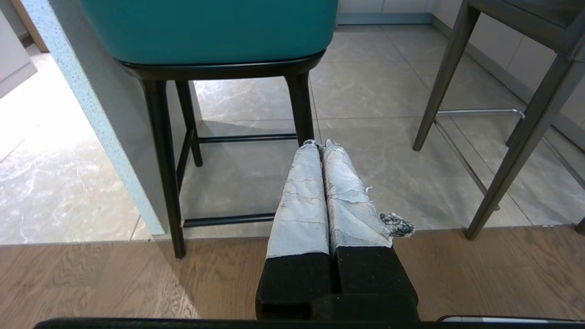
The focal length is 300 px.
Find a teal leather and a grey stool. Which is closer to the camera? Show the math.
Teal leather: pixel (151, 31), depth ≈ 41.9 cm
Grey stool: pixel (547, 19), depth ≈ 59.3 cm
Comparison: 41.9 < 59.3
Answer: teal leather
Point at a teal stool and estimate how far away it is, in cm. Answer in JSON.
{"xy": [179, 41], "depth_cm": 43.3}
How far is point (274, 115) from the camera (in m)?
1.376
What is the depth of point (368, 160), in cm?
115.4
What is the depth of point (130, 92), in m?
0.706
